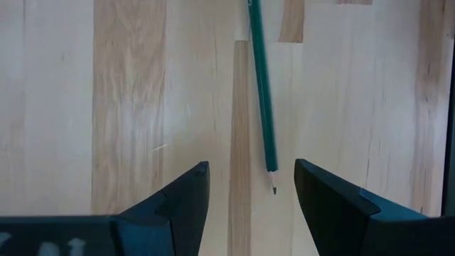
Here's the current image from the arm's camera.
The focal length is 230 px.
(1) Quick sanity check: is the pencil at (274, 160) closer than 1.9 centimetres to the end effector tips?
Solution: Nope
